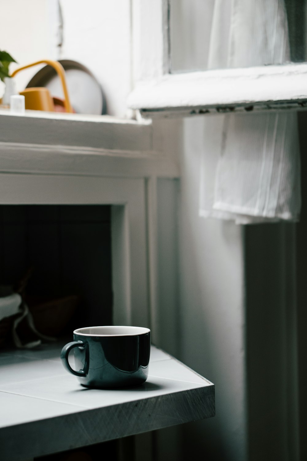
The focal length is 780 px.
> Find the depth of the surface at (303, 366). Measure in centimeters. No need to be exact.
The surface at (303, 366) appears at a camera distance of 144 centimeters.
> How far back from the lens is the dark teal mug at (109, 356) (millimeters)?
The range from the camera to the dark teal mug at (109, 356) is 1013 millimeters.
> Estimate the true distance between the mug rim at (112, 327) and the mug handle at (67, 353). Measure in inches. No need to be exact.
A straight line from the mug rim at (112, 327) to the mug handle at (67, 353) would be 3 inches long.
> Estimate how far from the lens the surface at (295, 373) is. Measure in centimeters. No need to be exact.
The range from the camera to the surface at (295, 373) is 142 centimeters.
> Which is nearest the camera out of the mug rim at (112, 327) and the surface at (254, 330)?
Comparing the mug rim at (112, 327) with the surface at (254, 330), the nearer to the camera is the mug rim at (112, 327).
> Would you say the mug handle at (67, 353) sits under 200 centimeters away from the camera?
yes
